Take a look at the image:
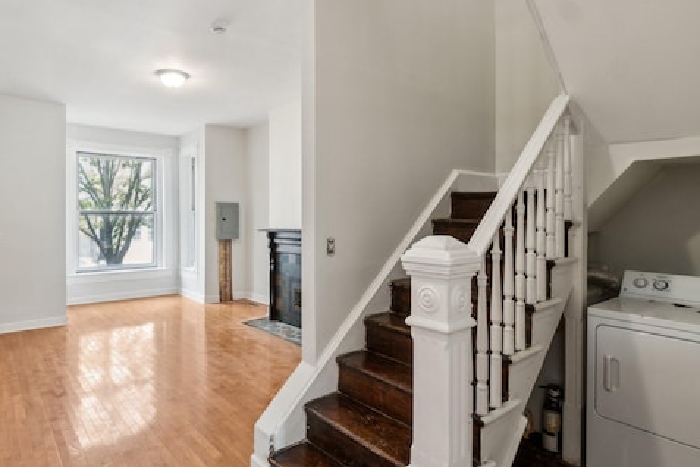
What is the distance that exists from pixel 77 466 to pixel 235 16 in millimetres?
2892

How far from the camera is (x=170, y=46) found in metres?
3.23

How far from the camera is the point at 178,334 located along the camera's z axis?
4.42 m

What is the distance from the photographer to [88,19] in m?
2.73

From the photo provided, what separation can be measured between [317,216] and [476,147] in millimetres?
1623

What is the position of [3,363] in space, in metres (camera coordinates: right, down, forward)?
(-3.05, 1.14, 3.44)

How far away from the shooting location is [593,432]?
2.21m

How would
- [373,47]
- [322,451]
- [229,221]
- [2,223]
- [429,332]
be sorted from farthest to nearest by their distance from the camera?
1. [229,221]
2. [2,223]
3. [373,47]
4. [322,451]
5. [429,332]

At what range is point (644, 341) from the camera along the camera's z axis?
2.04 m

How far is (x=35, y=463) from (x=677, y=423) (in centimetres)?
307

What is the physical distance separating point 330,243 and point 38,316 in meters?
4.29

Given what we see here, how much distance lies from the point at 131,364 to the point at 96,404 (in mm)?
747

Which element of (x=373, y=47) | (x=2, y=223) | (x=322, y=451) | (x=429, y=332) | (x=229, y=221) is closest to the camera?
(x=429, y=332)

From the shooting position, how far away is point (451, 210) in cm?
288

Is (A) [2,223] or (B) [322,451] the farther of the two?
(A) [2,223]

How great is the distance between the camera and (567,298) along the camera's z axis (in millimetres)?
2297

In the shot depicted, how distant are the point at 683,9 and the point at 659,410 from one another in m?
1.67

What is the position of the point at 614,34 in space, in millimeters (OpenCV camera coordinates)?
(1130, -862, 1888)

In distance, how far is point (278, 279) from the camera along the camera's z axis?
5130mm

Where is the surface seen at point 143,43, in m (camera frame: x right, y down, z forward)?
(-1.66, -1.52, 3.15)

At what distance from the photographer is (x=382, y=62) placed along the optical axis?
2.47m

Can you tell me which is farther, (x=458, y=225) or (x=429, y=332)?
(x=458, y=225)

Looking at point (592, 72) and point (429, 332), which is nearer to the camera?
point (429, 332)
